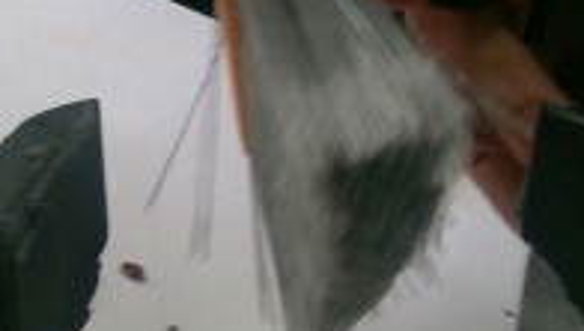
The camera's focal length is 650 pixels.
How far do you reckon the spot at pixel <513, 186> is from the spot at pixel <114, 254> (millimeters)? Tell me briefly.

From the spot at pixel <513, 186> to the spot at pixel <114, 254> it is 191 mm.

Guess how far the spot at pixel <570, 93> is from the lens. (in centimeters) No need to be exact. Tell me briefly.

From the lens, the spot at pixel <570, 93> is about 15 cm away.

